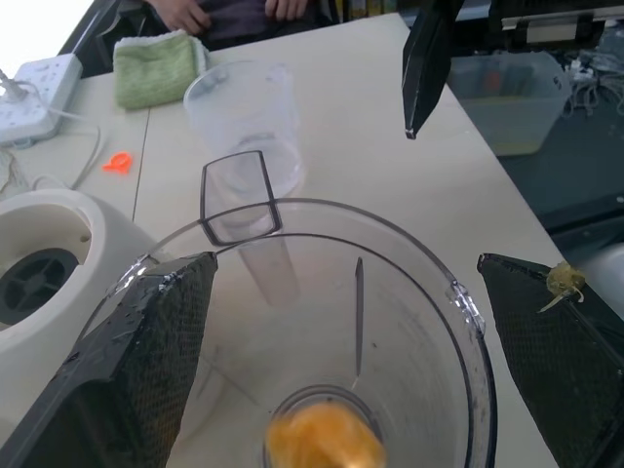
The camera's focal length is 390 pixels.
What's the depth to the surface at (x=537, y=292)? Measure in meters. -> 0.074 meters
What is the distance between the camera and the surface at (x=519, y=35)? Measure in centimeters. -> 17.3 centimeters
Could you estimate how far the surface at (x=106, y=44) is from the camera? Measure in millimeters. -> 849 millimeters
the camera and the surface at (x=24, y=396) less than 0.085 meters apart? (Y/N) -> N
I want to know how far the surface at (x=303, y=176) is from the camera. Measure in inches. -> 15.8 inches
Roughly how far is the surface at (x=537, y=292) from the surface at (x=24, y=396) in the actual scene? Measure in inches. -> 8.3 inches
